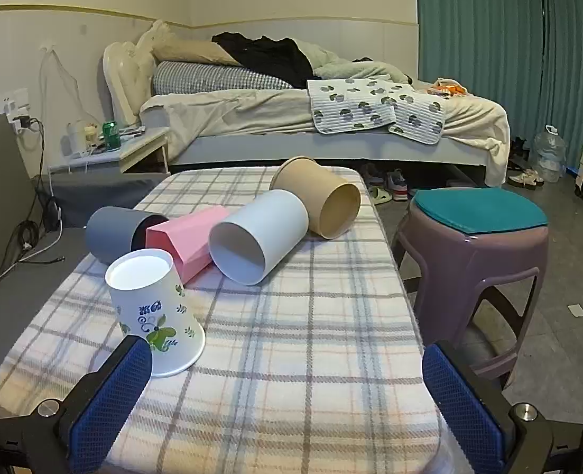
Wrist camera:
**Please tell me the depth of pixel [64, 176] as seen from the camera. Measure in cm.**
92.1

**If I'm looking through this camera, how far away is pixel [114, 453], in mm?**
160

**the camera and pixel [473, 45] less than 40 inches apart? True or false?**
False.

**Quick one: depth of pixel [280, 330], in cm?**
26.9

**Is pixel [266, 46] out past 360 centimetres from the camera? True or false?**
False.

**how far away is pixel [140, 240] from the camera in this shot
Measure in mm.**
317

